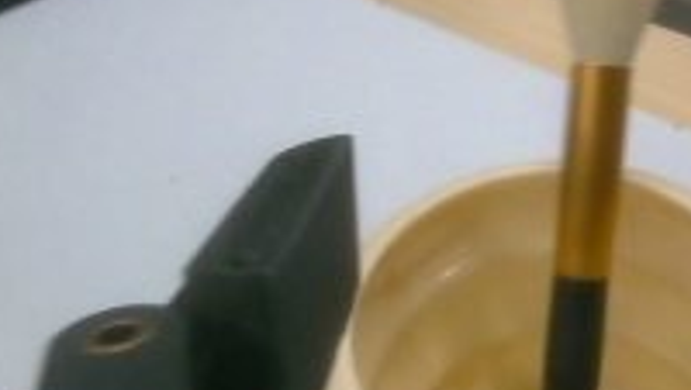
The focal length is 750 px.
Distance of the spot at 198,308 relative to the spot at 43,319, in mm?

258

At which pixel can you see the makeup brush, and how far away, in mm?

589,226, 145 mm

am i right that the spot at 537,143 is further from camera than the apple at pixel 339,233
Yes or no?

not visible

